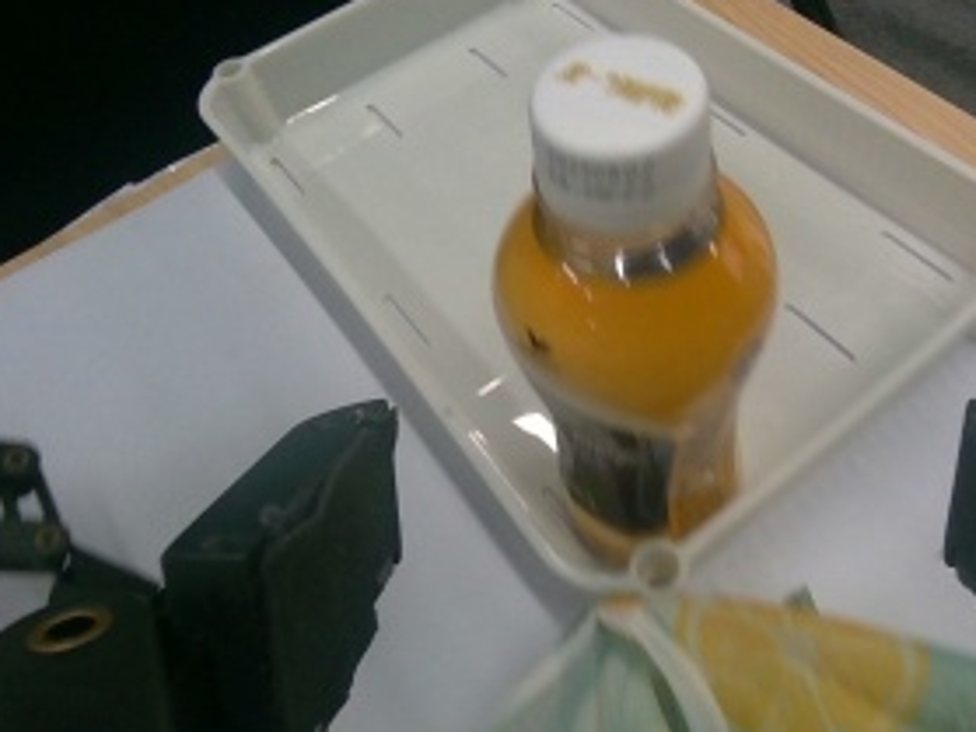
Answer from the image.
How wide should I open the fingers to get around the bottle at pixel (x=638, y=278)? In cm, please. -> Something like 6 cm.
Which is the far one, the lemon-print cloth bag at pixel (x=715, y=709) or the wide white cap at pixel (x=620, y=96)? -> The lemon-print cloth bag is the farther one.
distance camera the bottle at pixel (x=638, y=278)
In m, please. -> I'd estimate 0.15 m.
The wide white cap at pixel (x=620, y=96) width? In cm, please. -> Something like 3 cm.
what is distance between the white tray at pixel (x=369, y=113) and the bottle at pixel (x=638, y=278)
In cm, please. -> About 30 cm.
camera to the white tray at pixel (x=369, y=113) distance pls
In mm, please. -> The depth is 388 mm.
